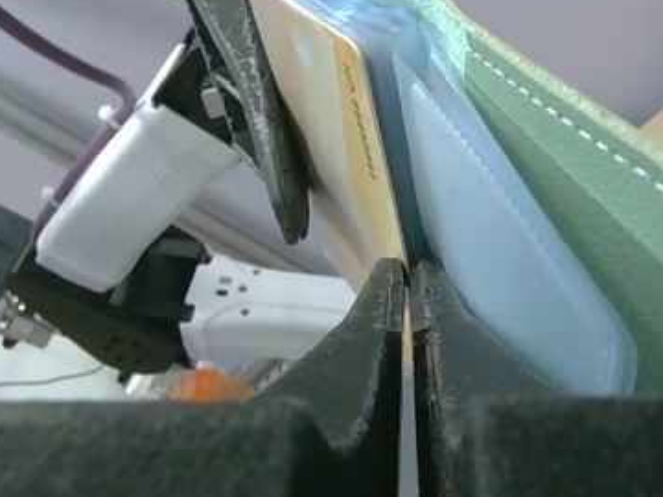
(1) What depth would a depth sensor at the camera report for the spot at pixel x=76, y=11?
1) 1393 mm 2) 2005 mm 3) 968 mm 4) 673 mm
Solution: 4)
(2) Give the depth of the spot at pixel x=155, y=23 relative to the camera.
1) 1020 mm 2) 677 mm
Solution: 2)
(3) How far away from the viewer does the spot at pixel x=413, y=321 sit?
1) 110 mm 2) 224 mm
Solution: 1)
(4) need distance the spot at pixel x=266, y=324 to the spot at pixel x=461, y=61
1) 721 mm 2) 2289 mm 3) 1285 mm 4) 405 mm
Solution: 4)
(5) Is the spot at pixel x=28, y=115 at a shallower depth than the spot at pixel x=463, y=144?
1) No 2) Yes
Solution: 1)
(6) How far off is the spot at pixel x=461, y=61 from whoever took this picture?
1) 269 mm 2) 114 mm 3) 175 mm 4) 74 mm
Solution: 2)
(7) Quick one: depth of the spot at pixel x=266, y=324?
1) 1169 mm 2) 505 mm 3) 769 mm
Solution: 2)
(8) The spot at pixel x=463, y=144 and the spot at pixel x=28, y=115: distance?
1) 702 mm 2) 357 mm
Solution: 1)
